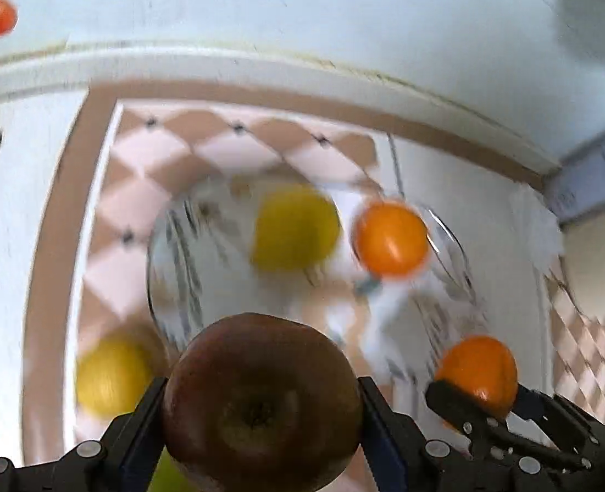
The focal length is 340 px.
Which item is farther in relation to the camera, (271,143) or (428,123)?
(428,123)

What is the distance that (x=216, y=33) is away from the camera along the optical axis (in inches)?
10.44

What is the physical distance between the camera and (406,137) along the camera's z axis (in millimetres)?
362

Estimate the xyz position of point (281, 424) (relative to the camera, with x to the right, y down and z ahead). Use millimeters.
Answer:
(-5, 45, 77)

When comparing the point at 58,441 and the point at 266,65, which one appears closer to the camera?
the point at 58,441

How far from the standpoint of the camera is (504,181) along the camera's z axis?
15.89 inches

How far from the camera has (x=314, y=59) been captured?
11.96 inches

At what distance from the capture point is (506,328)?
325mm

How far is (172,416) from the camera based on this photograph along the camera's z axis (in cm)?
7.9

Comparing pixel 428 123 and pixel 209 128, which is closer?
pixel 209 128

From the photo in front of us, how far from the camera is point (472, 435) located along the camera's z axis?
0.437 feet

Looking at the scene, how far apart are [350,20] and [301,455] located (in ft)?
1.057

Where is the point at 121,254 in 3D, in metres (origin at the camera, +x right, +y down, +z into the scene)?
(-0.139, 0.004, 0.233)

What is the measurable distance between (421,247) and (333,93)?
19.4 cm

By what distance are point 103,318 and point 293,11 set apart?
0.985ft

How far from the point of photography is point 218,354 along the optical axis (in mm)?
85

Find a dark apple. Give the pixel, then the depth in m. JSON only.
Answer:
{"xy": [261, 408], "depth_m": 0.079}

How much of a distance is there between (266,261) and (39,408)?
21.0 centimetres

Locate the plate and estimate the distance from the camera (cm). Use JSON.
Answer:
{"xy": [181, 271], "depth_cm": 22.9}
